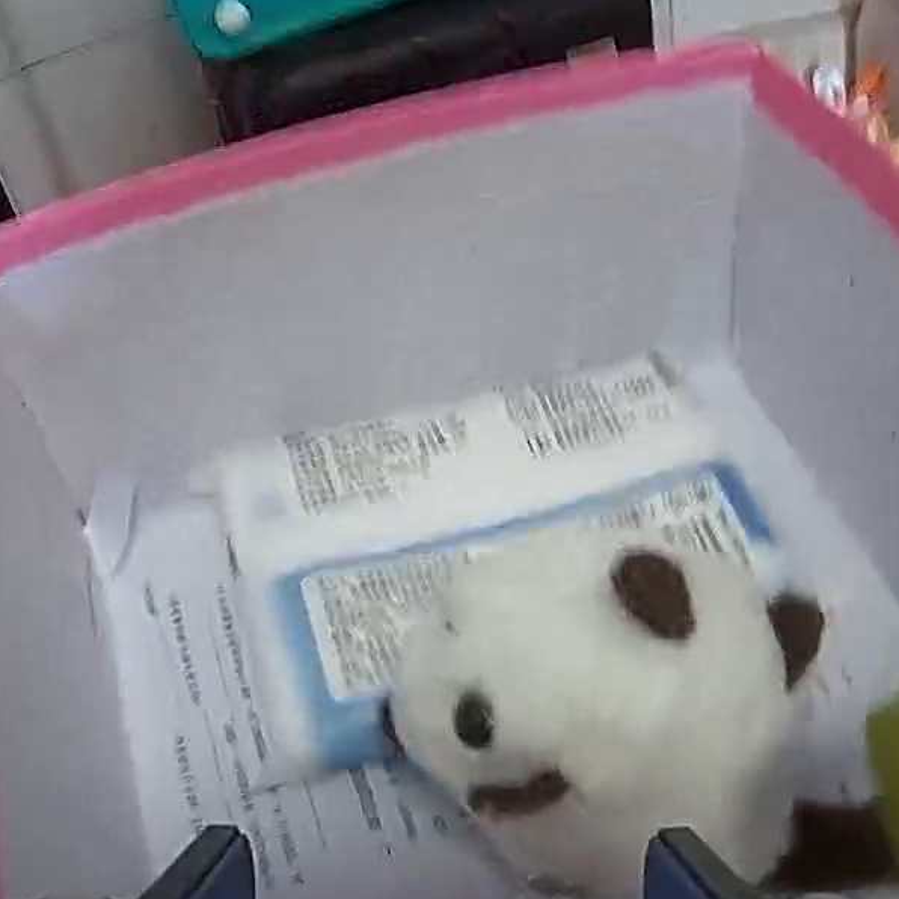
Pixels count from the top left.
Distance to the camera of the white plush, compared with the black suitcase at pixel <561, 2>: closer.
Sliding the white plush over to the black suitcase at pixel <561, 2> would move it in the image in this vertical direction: up.
